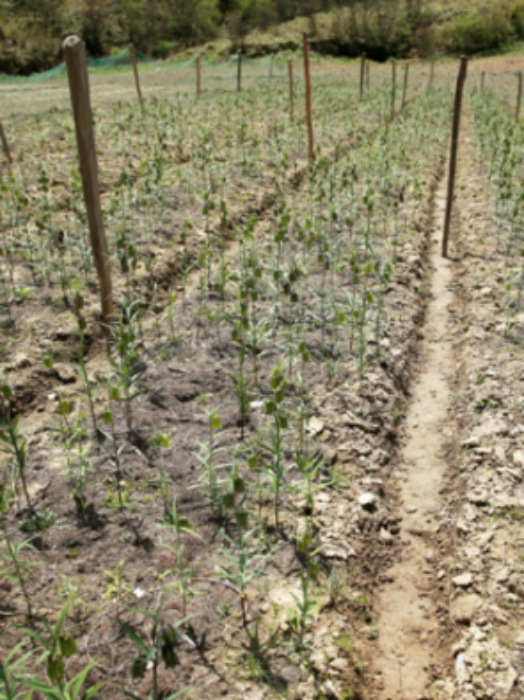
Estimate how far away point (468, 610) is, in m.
3.061
